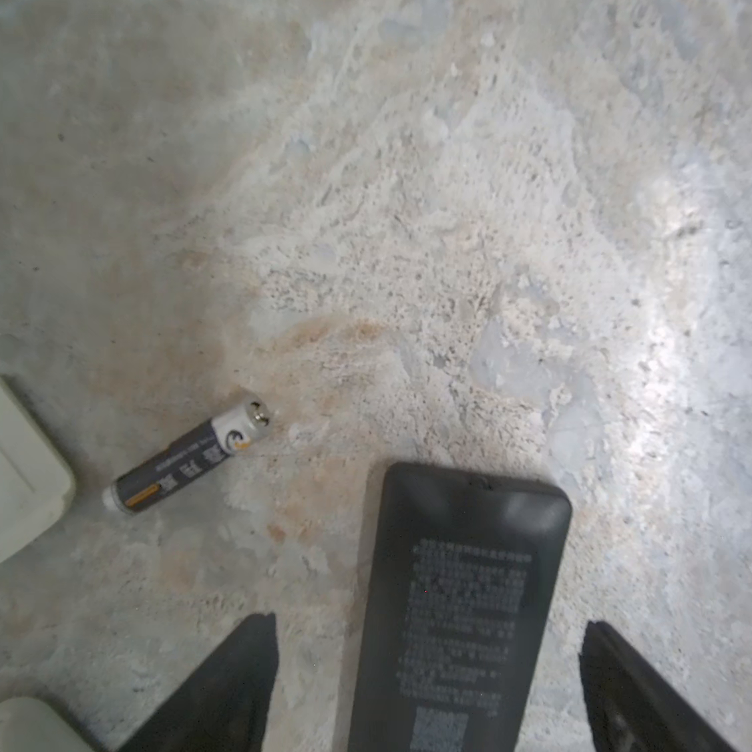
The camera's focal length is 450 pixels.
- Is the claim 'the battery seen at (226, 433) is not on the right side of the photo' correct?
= yes
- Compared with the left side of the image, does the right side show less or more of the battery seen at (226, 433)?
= less
